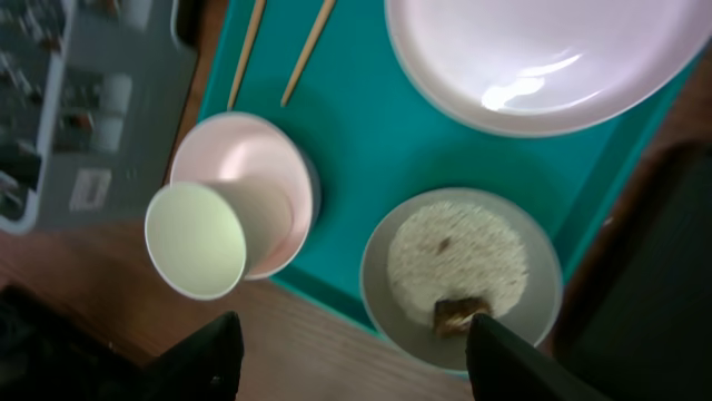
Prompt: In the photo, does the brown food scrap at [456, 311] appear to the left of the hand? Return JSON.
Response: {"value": false}

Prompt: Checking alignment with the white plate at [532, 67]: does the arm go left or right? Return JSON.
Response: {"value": "right"}

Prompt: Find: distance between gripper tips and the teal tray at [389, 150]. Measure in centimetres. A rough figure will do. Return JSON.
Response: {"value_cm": 19}

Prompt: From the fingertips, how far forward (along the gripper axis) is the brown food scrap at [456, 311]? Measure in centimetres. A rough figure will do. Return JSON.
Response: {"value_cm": 12}

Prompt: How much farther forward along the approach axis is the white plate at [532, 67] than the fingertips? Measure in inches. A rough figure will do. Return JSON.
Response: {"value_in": 7}

